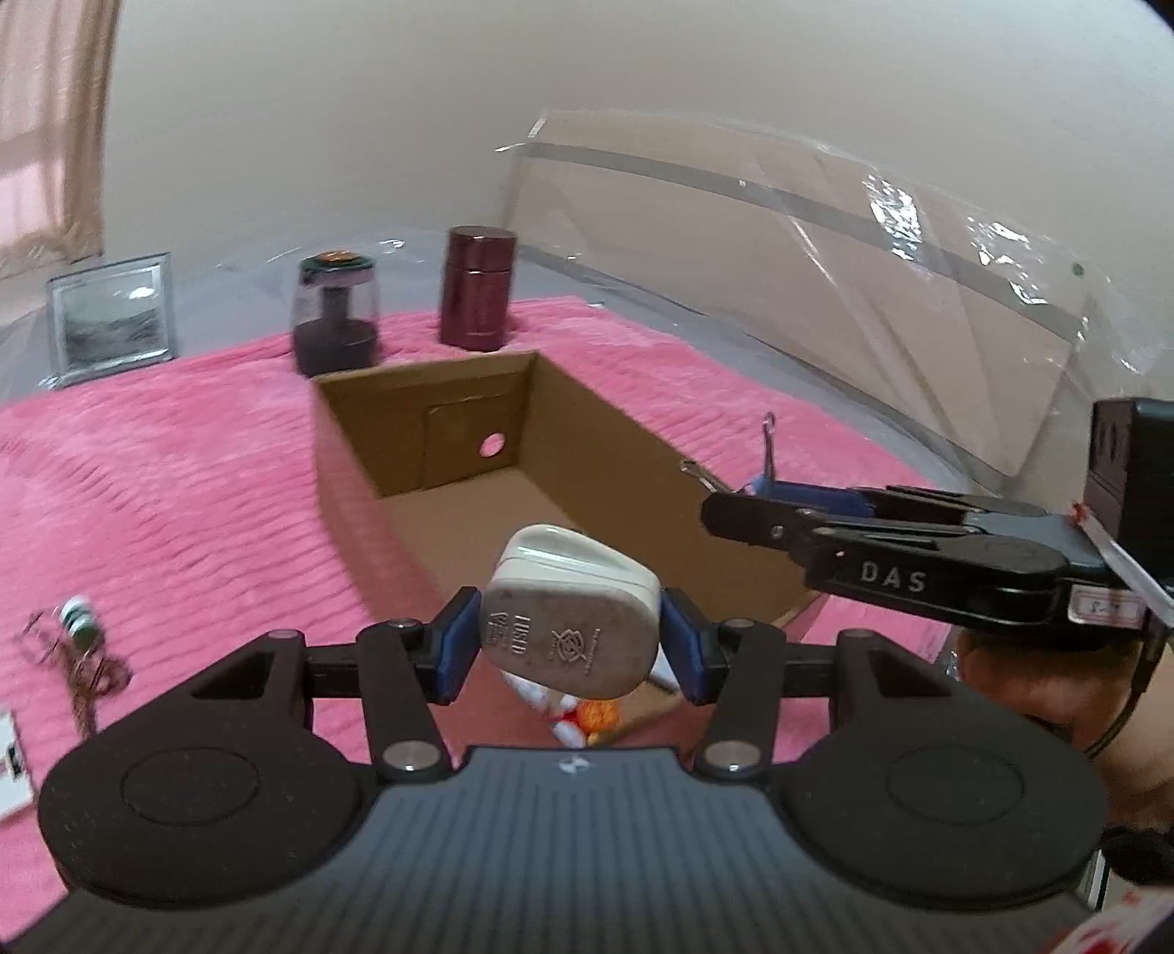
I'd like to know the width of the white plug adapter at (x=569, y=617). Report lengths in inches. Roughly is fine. 2
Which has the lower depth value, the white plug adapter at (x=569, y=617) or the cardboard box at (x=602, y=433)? white plug adapter
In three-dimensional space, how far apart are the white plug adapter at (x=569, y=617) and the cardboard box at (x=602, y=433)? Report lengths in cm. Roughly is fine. 33
